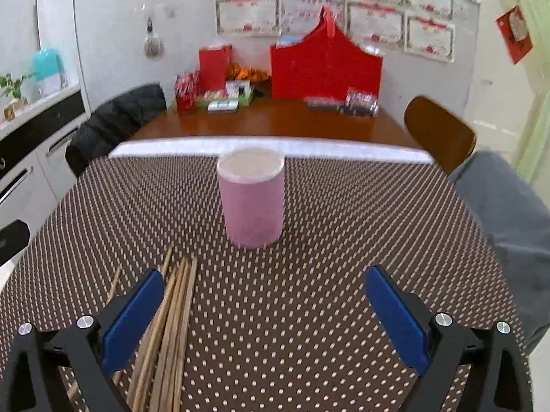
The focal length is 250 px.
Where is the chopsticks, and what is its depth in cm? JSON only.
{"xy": [167, 337], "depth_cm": 22.2}
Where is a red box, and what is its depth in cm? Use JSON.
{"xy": [215, 67], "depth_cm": 86.5}
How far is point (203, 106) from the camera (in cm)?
81.7
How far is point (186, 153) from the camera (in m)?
0.537
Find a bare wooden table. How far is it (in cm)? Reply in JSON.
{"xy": [276, 123], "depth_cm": 67.6}
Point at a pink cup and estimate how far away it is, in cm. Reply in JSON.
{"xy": [251, 200], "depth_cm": 28.2}
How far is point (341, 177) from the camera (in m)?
0.457
